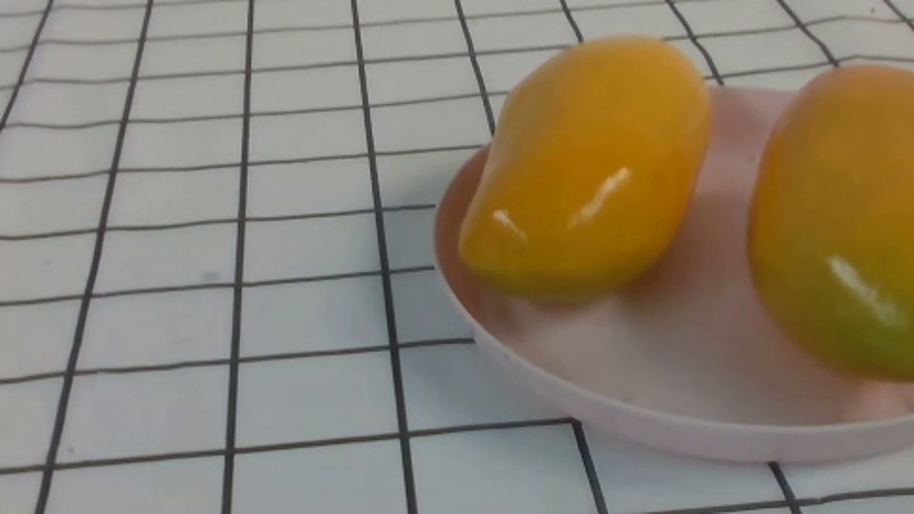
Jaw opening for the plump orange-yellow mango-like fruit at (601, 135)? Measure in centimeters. 6.0 cm
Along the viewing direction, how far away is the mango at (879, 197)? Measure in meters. 0.287 m
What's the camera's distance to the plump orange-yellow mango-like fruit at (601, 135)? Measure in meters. 0.324 m
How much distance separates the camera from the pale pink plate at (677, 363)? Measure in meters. 0.331 m
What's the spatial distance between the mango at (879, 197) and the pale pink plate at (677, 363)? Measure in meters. 0.072 m
